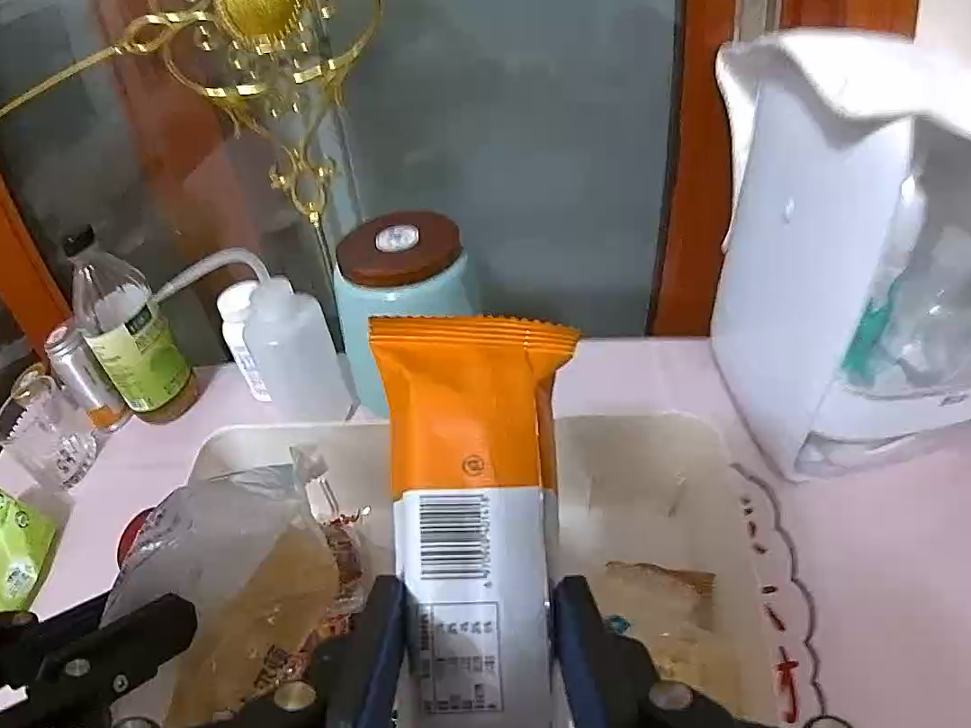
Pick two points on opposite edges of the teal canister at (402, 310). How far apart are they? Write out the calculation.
Real size ≈ 9.7 cm
Edges: (341, 326), (476, 292)
Apparent size = sqrt((476 - 341)^2 + (326 - 292)^2) = 139 px
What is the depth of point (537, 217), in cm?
42.9
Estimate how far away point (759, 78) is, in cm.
24.5
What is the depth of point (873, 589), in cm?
29.9
